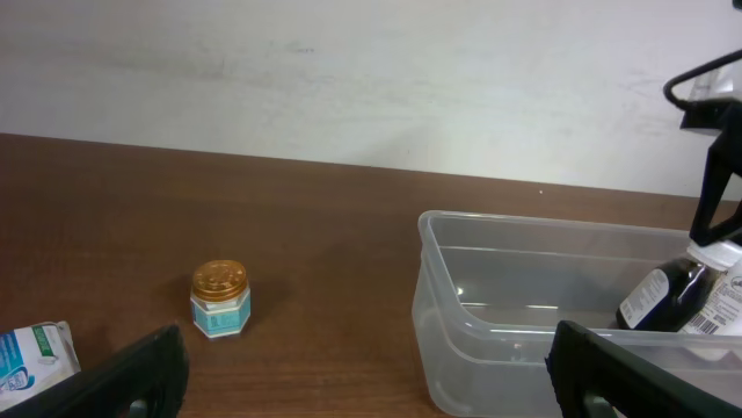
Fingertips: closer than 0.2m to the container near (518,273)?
no
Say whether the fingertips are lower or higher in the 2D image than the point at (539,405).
In the 2D image, the fingertips appear higher than the point at (539,405).
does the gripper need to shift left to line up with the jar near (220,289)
yes
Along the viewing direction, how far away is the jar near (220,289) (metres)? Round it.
The jar near (220,289) has a depth from the camera of 0.28m.
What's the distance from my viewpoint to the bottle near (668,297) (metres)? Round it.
In camera coordinates, the bottle near (668,297) has a depth of 0.31m.
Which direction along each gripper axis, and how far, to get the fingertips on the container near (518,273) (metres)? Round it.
The hand-frame displacement from the fingertips to the container near (518,273) is 0.14m right, 0.13m down and 0.22m forward.
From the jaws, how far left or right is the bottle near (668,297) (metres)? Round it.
The lateral offset of the bottle near (668,297) from the gripper fingertips is 0.25m right.
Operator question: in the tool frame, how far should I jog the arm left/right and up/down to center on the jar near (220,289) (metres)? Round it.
The alignment correction needed for the jar near (220,289) in gripper coordinates is 0.11m left and 0.10m down.
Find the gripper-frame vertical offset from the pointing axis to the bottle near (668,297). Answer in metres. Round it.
The gripper's vertical error to the bottle near (668,297), expressed in its own frame, is 0.13m down.
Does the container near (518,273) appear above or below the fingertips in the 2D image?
In the 2D image, the container near (518,273) is above the fingertips.
